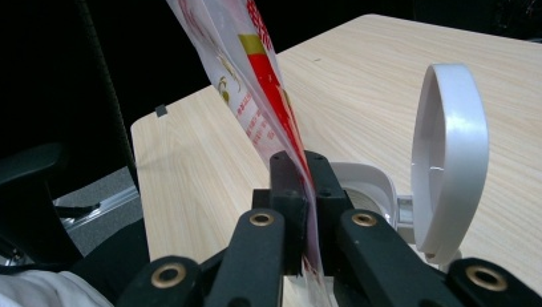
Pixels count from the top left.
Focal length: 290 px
Query: Does the packet near x=255, y=81 fall at a range of less than 20 cm from the camera? (yes/no)
Result: yes
Query: What depth would a depth sensor at the camera report for the spot at pixel x=290, y=201? (Unit: cm)
Result: approx. 7.8 cm
Query: Report the depth difference of the spot at pixel x=154, y=149 with respect to the spot at pixel x=372, y=213. (Unit: cm)
Result: approx. 40.3 cm
